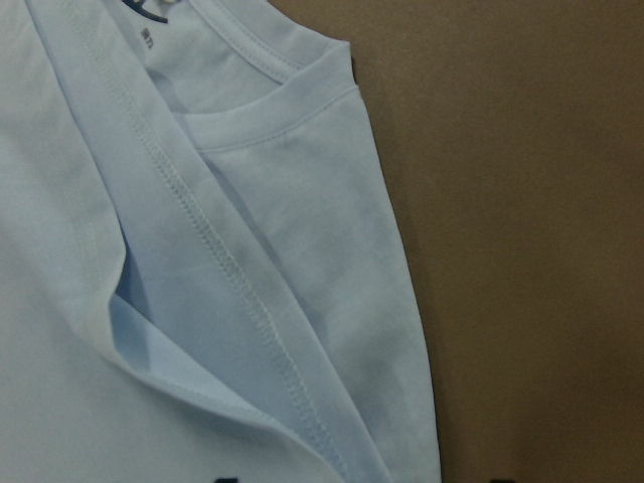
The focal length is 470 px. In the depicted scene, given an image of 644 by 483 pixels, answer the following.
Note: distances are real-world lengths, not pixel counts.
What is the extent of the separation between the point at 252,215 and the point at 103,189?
7.5 centimetres

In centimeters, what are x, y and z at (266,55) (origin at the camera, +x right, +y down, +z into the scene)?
(-2.4, -7.8, 19.7)

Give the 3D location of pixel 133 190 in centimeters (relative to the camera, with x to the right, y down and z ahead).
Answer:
(-8.4, -2.2, 20.5)

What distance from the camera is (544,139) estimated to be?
0.533 feet

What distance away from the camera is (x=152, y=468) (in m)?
0.186

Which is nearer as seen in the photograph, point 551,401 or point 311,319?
point 551,401

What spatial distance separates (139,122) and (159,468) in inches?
5.79

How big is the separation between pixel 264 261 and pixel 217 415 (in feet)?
0.205

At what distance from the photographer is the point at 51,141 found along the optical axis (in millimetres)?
221

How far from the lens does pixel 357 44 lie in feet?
0.612

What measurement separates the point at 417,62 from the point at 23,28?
202 mm

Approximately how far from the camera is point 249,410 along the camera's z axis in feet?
0.583

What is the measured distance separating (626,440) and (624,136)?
9.8 cm

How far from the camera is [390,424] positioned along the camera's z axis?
0.163 meters

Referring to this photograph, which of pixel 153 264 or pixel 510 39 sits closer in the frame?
pixel 510 39

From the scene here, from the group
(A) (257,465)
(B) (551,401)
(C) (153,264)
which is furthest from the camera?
(C) (153,264)

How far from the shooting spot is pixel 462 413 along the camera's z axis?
6.21 inches

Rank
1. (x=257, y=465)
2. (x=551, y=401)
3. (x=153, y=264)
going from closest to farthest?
1. (x=551, y=401)
2. (x=257, y=465)
3. (x=153, y=264)

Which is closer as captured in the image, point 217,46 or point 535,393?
point 535,393

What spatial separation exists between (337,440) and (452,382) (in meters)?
0.046

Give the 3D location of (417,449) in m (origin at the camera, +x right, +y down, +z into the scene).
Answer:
(0.032, 0.072, 0.160)

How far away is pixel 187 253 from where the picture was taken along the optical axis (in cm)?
19.4

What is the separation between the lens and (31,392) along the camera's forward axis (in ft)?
0.676
